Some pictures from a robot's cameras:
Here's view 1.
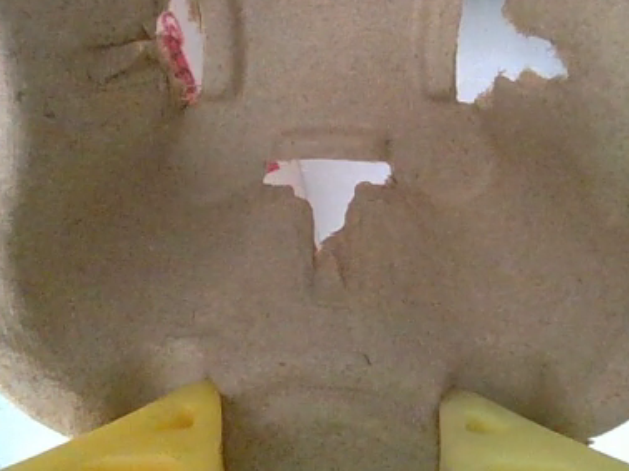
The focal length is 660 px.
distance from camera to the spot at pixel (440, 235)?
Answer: 4.0 inches
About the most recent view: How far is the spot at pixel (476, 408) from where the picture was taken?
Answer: 3.4 inches
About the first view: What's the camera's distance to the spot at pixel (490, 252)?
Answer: 3.8 inches
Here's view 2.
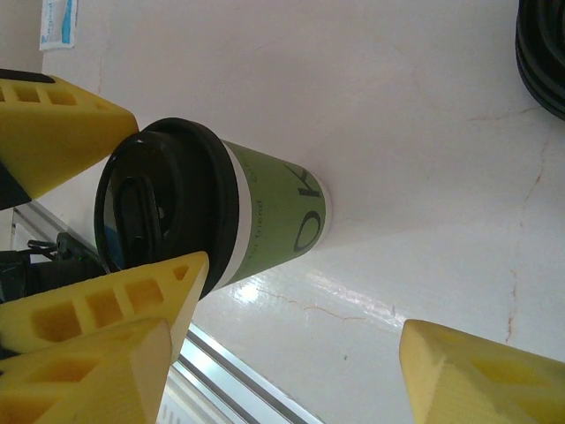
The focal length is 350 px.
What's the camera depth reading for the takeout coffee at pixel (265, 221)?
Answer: 6.3 inches
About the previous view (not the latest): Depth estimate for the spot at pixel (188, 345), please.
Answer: 3.6 inches
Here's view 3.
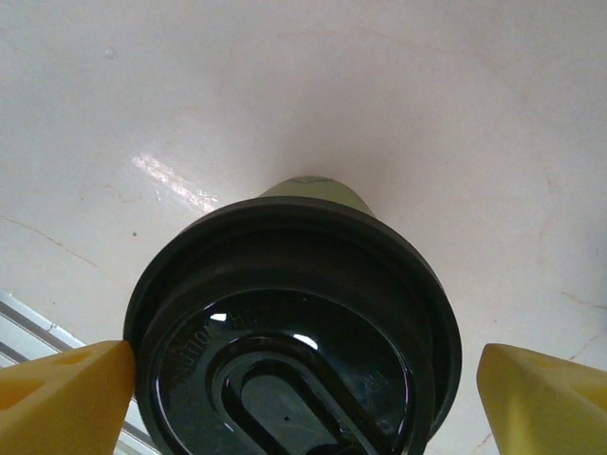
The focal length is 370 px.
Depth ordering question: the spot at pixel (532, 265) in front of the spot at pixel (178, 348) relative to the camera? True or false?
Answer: False
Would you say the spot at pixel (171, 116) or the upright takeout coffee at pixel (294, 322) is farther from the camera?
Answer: The spot at pixel (171, 116)
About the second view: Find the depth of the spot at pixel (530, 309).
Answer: 6.7 inches
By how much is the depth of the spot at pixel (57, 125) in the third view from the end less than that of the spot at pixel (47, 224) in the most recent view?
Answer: 5.3 inches
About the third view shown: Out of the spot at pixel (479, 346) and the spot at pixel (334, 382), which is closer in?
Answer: The spot at pixel (334, 382)
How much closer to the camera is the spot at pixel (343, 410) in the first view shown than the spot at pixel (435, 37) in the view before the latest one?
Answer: 4.2 inches
